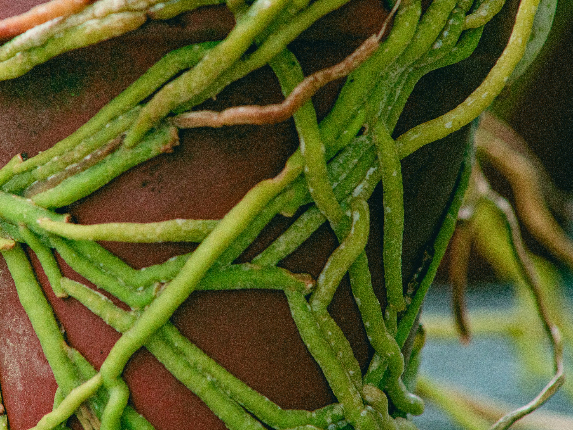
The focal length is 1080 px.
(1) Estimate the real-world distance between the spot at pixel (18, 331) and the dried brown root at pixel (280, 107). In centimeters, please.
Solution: Roughly 8.0 centimeters
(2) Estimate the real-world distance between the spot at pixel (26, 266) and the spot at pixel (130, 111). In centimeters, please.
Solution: Roughly 4.2 centimeters
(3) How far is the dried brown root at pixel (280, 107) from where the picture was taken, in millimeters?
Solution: Roughly 208 millimeters
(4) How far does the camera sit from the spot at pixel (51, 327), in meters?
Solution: Roughly 0.227 meters
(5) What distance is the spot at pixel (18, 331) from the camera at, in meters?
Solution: Roughly 0.238 meters
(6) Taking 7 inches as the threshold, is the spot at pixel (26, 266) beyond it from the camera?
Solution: Yes
